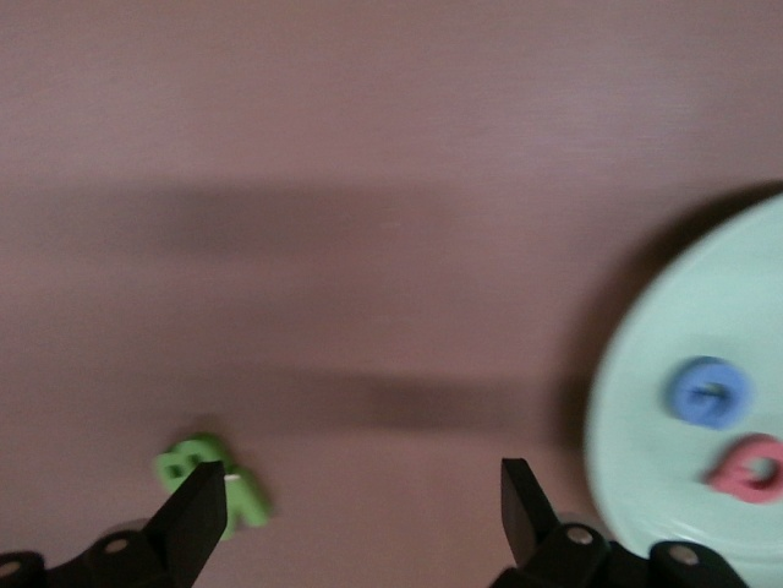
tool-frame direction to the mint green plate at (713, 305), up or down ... up
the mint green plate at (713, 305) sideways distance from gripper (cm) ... right by 14.7
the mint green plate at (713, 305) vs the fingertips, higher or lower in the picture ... higher
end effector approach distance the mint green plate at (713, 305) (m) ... 0.041
